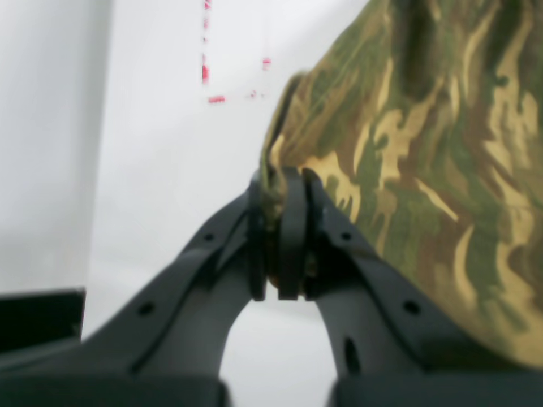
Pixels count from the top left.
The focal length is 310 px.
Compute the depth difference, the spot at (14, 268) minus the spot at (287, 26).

95 mm.

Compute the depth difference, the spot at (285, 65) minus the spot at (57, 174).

-124 mm.

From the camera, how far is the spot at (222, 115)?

355 mm.

